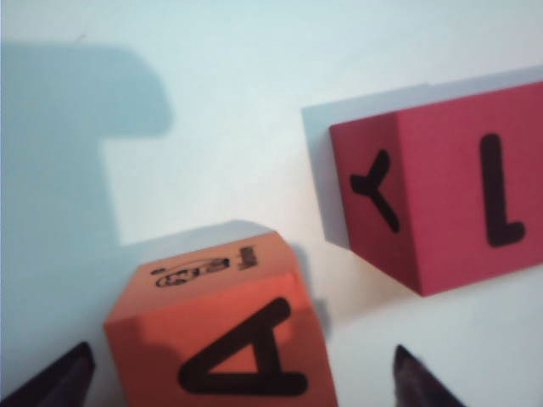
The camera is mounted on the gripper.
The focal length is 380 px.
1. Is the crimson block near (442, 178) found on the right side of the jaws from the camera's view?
yes
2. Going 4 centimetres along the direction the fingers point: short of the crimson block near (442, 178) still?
no
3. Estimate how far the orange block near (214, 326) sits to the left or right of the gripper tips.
left by 0.6 centimetres
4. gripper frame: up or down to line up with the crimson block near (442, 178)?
up
